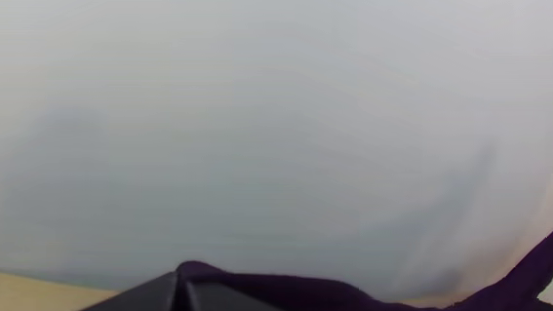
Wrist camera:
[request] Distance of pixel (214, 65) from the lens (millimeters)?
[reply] 365 millimeters
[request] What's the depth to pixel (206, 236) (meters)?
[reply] 0.471 meters
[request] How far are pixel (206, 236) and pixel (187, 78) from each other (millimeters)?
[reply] 233 millimeters
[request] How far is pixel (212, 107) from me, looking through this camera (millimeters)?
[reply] 387 millimeters
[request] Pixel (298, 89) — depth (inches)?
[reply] 16.1 inches
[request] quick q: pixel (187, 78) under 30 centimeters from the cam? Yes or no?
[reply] no
